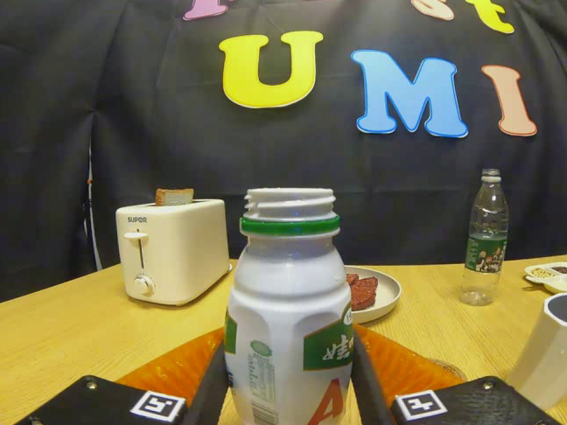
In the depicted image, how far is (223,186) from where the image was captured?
779 millimetres

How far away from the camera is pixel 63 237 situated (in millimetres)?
681

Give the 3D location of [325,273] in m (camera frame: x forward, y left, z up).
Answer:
(0.100, -0.015, -0.025)

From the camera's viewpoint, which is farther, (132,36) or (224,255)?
(132,36)

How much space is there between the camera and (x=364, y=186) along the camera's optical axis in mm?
741

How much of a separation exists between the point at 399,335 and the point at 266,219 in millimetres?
264

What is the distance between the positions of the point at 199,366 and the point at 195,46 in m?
1.000

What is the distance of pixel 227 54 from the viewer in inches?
29.80

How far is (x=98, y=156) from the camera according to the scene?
0.769 metres

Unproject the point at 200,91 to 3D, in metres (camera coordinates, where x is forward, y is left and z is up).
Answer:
(0.766, 0.251, 0.416)

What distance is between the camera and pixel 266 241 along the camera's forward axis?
10.2 centimetres

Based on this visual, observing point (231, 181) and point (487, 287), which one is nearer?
point (487, 287)

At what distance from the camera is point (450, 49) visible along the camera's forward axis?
67.0 centimetres

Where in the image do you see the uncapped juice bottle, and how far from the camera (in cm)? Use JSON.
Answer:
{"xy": [288, 327], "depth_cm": 9.2}

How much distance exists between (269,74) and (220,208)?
517 mm

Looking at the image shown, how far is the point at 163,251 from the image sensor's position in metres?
0.362

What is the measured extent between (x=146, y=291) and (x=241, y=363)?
1.069 ft
